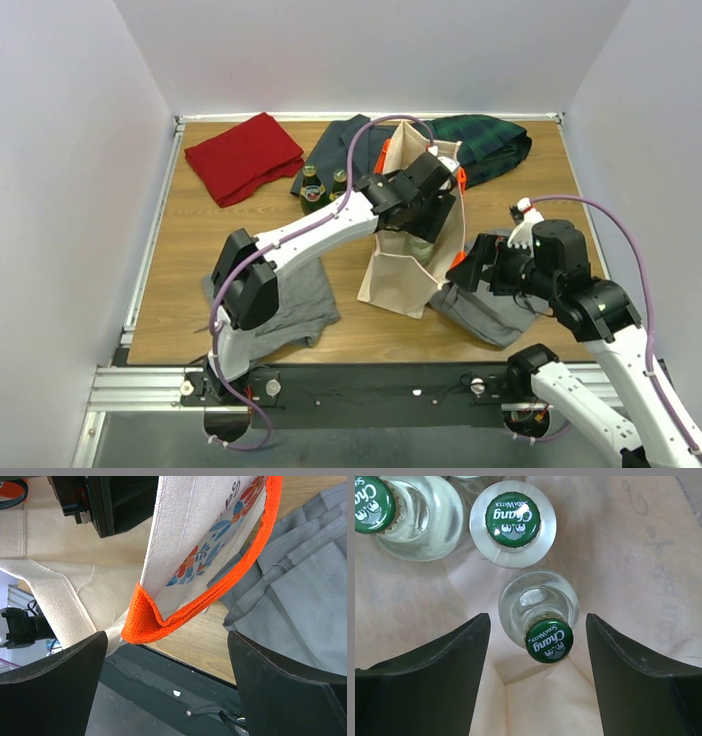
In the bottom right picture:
Q1. Camera-to-green Chang cap at <549, 640> range, in cm? Number only.
A1. 13.4

Q2. Width of the green Chang cap at <549, 640> please. Report lengths in cm. Number only.
A2. 2.6

